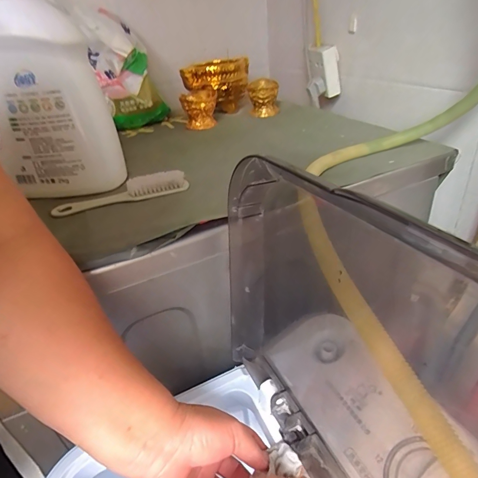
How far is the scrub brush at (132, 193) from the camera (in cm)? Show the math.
Edges: (51, 211), (186, 180)
Real size across the view ≈ 16.5 cm
Size in the image = √((186 − 51)² + (211 − 180)²) = 139 px
Focal length ≈ 350 px
Distance = focal length × real size ÷ size in the image = 350 × 16.5 ÷ 139 = 41.5 cm
